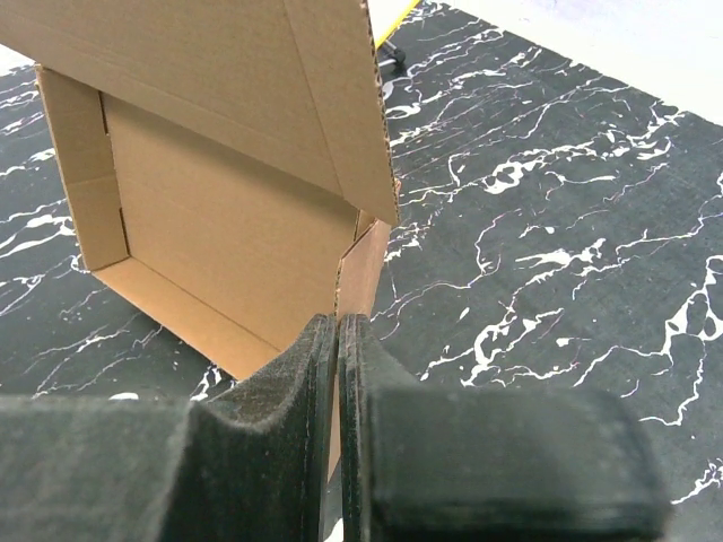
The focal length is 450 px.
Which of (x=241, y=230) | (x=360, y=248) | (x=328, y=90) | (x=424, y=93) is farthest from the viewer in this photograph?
(x=424, y=93)

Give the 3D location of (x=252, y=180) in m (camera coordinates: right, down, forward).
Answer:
(-0.051, -0.044, 0.206)

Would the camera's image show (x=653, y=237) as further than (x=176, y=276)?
Yes

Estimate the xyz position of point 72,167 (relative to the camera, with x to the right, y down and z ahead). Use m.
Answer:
(-0.166, -0.062, 0.252)

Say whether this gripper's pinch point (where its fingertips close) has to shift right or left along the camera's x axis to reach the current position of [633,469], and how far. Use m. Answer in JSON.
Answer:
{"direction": "right", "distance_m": 0.027}

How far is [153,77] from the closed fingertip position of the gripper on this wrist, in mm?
108

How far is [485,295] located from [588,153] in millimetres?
172

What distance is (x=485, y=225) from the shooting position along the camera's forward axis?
325mm

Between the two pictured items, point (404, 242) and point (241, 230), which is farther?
point (404, 242)

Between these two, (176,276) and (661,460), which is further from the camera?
(176,276)

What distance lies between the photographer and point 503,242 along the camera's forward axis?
0.313m

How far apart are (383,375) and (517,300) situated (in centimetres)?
21.4

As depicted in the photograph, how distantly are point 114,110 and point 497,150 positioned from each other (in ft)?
0.931

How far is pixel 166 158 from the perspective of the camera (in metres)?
0.236

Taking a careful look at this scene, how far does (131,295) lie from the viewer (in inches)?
10.96

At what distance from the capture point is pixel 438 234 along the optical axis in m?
0.324

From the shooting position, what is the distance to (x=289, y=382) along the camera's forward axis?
88 mm

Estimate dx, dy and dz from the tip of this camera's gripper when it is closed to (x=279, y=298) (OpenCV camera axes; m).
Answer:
(-0.035, -0.005, 0.081)

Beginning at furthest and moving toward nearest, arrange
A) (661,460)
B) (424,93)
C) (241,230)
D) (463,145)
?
(424,93) → (463,145) → (241,230) → (661,460)

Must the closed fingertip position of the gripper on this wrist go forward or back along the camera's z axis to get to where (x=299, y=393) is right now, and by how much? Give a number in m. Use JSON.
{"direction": "back", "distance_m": 0.064}

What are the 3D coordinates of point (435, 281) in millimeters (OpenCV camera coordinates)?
(49, 4, 299)

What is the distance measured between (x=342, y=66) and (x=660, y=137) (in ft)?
1.219

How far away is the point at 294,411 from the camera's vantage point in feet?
0.253

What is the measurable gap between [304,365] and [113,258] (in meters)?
0.249

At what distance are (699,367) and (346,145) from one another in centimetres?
24.5

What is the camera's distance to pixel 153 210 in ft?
0.862

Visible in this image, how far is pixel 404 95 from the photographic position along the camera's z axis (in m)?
0.440
